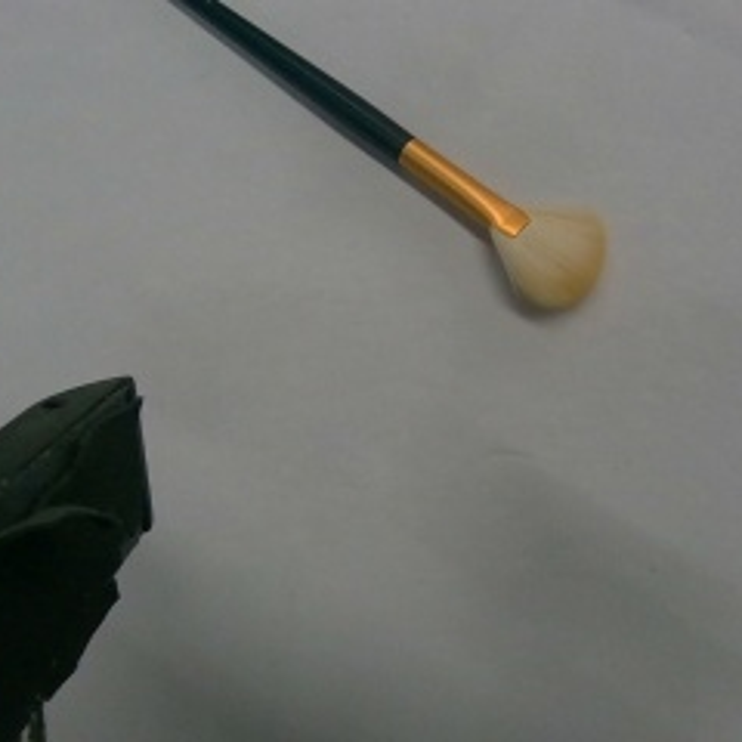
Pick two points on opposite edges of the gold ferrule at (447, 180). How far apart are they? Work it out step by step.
Real size ≈ 3.5 cm
Edge pixels: (403, 149), (520, 230)
Size in pixels = √((520 − 403)² + (230 − 149)²) = 142 px
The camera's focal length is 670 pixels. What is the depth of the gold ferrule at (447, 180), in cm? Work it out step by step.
Depth = focal length × real size / size in pixels = 670 × 3.5 / 142 = 16.5 cm
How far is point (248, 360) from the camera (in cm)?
15.4
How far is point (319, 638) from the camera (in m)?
0.14
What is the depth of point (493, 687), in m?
0.13
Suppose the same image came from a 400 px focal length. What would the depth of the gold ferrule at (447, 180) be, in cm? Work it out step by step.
Depth = focal length × real size / size in pixels = 400 × 3.5 / 142 = 9.9 cm
